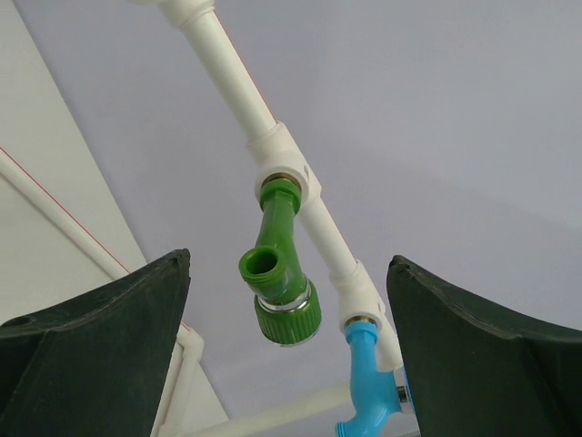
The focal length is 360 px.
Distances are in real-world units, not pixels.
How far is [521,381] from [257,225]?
56.6 cm

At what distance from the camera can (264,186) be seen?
233mm

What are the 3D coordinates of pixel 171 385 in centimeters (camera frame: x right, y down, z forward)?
(-20.1, 27.8, 58.6)

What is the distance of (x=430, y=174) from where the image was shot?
55.0 cm

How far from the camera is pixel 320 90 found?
0.565m

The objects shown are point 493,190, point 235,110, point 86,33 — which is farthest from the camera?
point 86,33

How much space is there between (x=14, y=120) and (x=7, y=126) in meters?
0.019

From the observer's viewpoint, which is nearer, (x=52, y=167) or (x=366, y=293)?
(x=366, y=293)

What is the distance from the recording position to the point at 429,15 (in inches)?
20.43

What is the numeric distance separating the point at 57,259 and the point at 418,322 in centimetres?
54.2

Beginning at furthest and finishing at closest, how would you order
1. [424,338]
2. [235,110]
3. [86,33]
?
[86,33] > [235,110] > [424,338]

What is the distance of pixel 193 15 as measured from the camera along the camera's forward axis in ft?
0.702

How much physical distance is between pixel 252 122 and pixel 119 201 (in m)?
0.512

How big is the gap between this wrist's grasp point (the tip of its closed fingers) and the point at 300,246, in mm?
459

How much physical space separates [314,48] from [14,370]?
58.4 centimetres

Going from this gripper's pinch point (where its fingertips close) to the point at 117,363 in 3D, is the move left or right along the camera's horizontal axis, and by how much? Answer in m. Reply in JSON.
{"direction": "left", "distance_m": 0.042}

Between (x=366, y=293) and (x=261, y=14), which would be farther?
(x=261, y=14)

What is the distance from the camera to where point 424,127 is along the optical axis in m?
0.542

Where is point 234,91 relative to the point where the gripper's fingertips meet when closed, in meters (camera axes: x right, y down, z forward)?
(-0.037, -0.104, 0.091)

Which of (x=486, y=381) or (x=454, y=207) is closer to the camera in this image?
(x=486, y=381)

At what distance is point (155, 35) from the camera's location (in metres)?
0.605

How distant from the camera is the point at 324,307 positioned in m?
0.616

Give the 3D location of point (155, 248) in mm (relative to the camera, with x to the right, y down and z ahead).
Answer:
(-257, 58, 664)

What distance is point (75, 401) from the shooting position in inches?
2.88

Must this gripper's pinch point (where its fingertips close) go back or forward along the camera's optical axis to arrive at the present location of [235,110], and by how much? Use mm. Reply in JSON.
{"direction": "forward", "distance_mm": 99}

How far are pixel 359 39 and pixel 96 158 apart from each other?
51.1cm

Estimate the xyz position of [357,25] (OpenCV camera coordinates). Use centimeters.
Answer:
(10.0, -29.5, 54.0)
